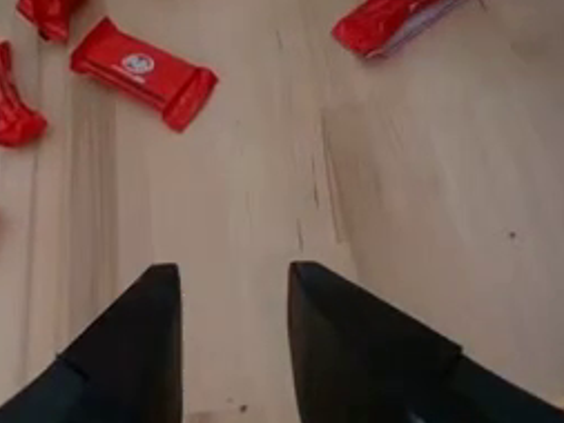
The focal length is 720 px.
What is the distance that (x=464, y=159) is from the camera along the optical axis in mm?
338

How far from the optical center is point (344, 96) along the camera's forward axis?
0.366m

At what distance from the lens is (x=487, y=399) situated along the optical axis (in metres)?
0.069

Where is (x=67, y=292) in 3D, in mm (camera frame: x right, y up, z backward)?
(-107, -41, -352)

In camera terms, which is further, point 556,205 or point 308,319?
point 556,205

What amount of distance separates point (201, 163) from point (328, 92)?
0.240 ft

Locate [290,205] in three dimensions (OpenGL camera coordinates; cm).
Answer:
(0.3, 0.3, -34.7)

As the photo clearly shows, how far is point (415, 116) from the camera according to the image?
0.352m

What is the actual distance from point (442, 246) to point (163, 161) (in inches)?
5.66

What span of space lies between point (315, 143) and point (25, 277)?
0.535ft

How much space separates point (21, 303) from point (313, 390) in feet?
0.970

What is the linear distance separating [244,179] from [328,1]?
0.371 ft

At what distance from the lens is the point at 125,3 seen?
1.411 feet

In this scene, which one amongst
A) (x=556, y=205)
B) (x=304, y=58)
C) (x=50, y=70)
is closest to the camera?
(x=556, y=205)

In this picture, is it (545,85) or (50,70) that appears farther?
(50,70)

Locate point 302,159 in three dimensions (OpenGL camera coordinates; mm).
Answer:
(8, 26, -356)

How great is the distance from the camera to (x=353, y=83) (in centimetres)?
36.8

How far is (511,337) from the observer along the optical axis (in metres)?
0.302

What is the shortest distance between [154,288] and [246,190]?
10.36 inches

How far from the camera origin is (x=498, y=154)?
0.336 m

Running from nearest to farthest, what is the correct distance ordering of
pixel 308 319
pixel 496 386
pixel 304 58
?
pixel 496 386
pixel 308 319
pixel 304 58

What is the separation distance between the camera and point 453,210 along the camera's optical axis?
32.9cm

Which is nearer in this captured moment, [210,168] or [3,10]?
[210,168]
